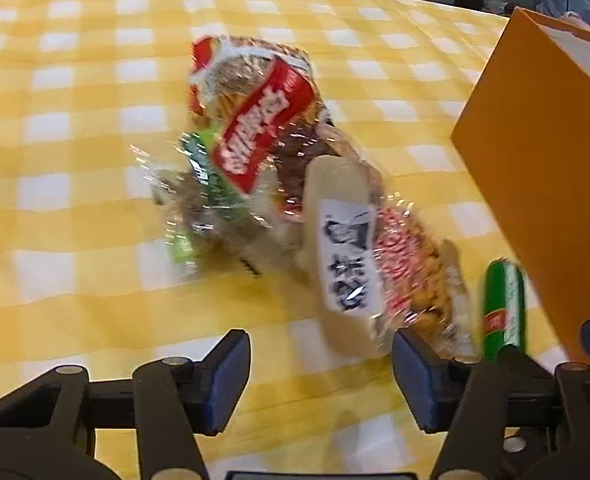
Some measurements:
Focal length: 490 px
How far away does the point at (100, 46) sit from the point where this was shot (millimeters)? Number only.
333
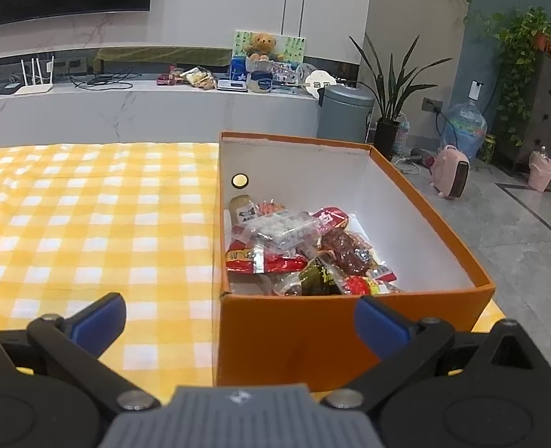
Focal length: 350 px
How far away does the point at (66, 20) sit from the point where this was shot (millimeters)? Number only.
1387
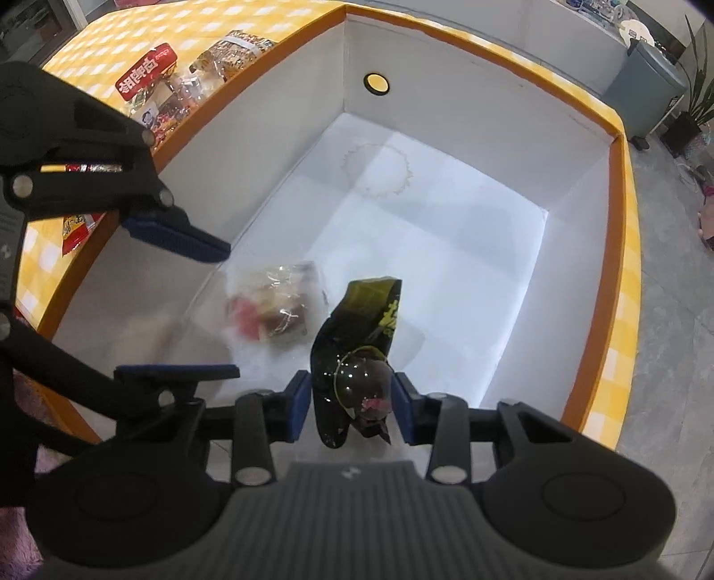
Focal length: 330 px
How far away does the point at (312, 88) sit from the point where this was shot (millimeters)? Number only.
205
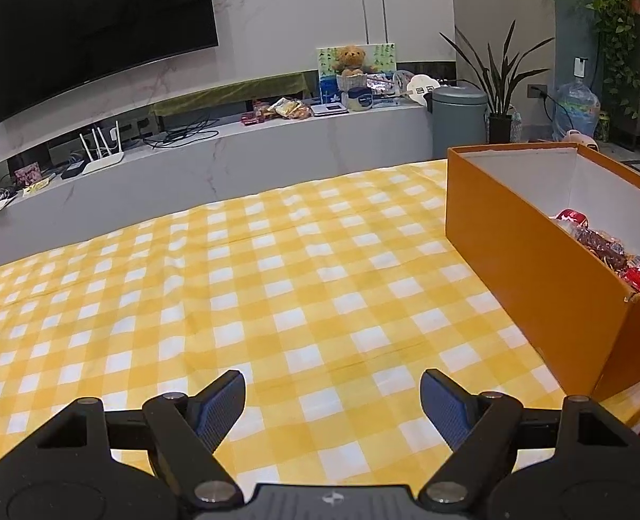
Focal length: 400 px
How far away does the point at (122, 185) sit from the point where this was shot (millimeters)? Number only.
1517
